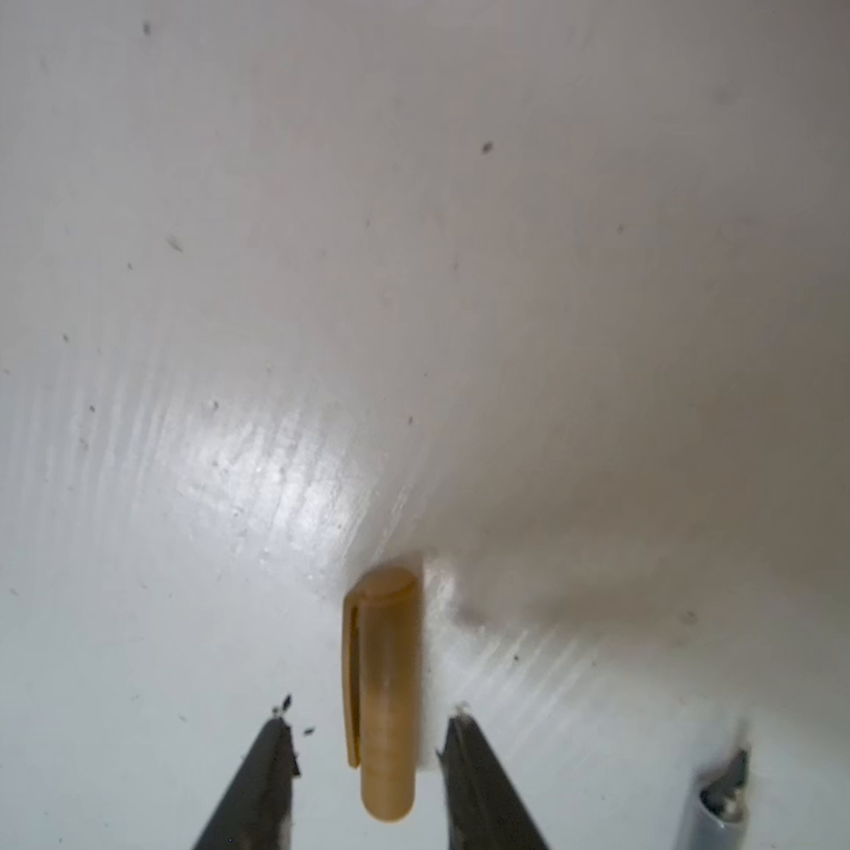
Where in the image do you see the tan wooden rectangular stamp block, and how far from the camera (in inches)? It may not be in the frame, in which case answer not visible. not visible
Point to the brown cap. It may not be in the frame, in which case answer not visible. (383, 644)
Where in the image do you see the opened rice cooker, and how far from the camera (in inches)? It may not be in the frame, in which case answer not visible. not visible
